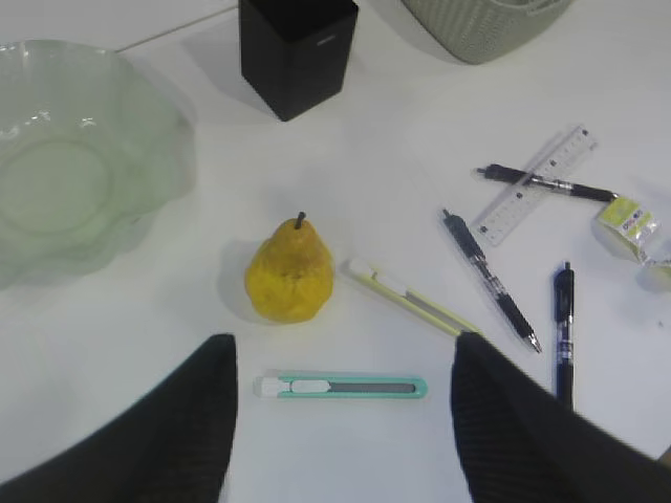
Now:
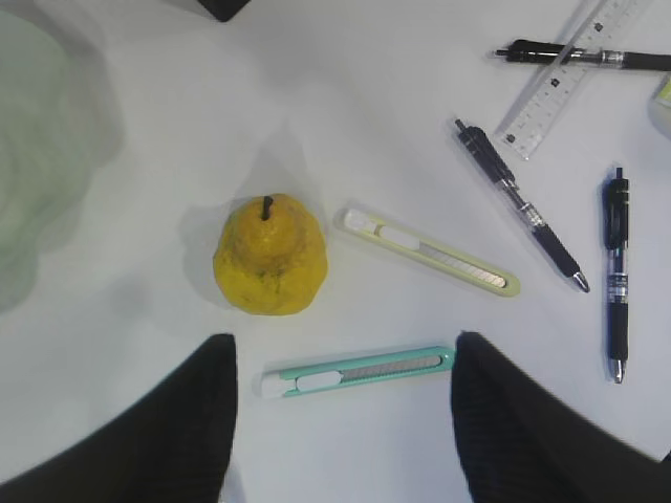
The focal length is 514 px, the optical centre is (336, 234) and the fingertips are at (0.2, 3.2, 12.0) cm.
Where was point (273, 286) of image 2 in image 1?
[291, 286]
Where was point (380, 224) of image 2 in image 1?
[376, 271]
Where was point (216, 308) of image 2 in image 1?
[235, 317]
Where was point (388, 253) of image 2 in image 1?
[379, 297]
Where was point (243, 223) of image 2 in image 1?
[280, 230]
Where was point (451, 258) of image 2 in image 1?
[431, 308]
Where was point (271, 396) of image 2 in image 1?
[269, 394]
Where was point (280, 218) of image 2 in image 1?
[307, 231]
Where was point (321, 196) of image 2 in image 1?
[333, 247]
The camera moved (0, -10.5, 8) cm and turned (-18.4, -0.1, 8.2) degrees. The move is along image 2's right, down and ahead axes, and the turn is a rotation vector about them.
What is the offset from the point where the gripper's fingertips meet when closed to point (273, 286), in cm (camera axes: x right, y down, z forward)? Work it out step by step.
Match in image 1: (291, 286)
Lens distortion: small
Corrected for the turn = (291, 286) rotated by (18.4, 0.1, -8.2) degrees = (287, 126)
Shift in y = 126 − 286 = -160 px
Pixels from centre = 126 − 234 = -108 px
Depth = (focal length × move down − pixels from centre × move ahead) ÷ shift = (514 × (-10.5) − (-108) × 8) ÷ (-160) = (-5397 − (-864)) ÷ (-160) = -4533 ÷ (-160) = 28.3 cm
Right of the camera = (x − centre x) × depth ÷ focal length = (273 − 336) × 28.3 ÷ 514 = -3.5 cm
Down from the camera = (y − centre y) × depth ÷ focal length = (286 − 234) × 28.3 ÷ 514 = 2.9 cm
Offset = (right, down, depth) − fingertips = (-3.5, 2.9, 28.3) − (0.2, 3.2, 12.0) = (-3.7, -0.3, 16.3) cm
If I closed now, would that point be between the fingertips? no
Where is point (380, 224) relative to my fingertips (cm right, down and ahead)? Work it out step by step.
Match in image 1: (376, 271)
Lens distortion: small
Corrected for the turn = (376, 271) rotated by (18.4, 0.1, -8.2) degrees = (371, 97)
Shift in y = 97 − 224 = -127 px
Pixels from centre = 97 − 234 = -137 px
Depth = (focal length × move down − pixels from centre × move ahead) ÷ shift = (514 × (-10.5) − (-137) × 8) ÷ (-127) = (-5397 − (-1096)) ÷ (-127) = -4301 ÷ (-127) = 33.9 cm
Right of the camera = (x − centre x) × depth ÷ focal length = (380 − 336) × 33.9 ÷ 514 = 2.9 cm
Down from the camera = (y − centre y) × depth ÷ focal length = (224 − 234) × 33.9 ÷ 514 = -0.7 cm
Offset = (right, down, depth) − fingertips = (2.9, -0.7, 33.9) − (0.2, 3.2, 12.0) = (2.7, -3.9, 21.9) cm
If I closed now, would that point be between the fingertips? no
